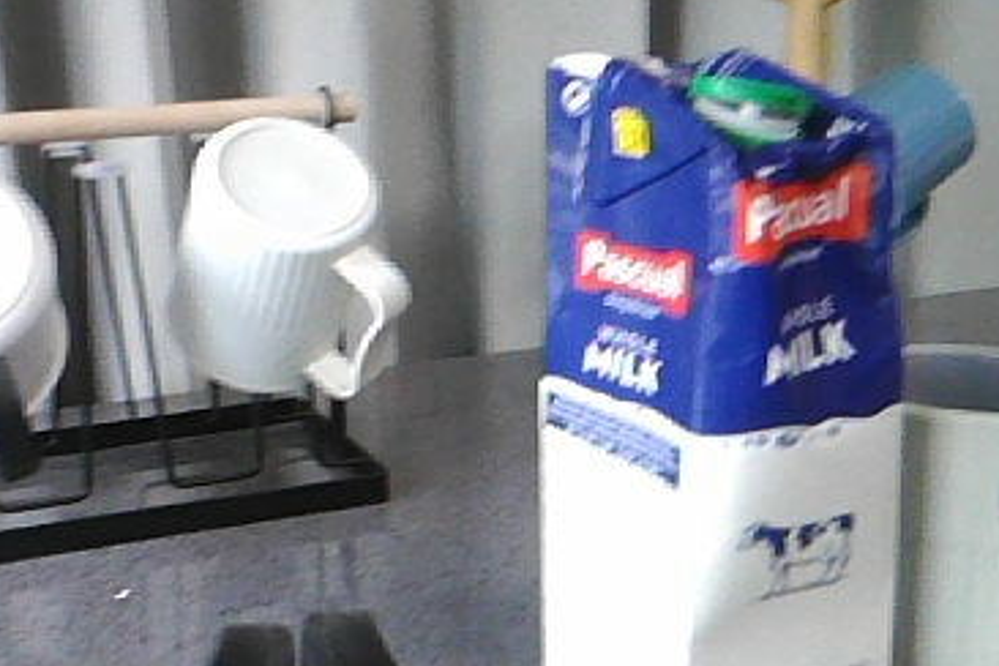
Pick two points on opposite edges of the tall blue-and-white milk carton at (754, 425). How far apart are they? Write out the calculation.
Actual size ≈ 9.5 cm
Edges: (541, 425), (899, 425)
Apparent size = 899 − 541 = 358 px
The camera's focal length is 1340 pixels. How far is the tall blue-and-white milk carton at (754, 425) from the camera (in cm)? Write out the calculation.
Depth = focal length × actual size / apparent size = 1340 × 9.5 / 358 = 35.6 cm
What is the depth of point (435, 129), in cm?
82.5
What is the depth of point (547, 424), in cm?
39.4
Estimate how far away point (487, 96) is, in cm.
80.4
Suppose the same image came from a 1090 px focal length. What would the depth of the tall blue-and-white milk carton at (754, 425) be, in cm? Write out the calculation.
Depth = focal length × actual size / apparent size = 1090 × 9.5 / 358 = 28.9 cm
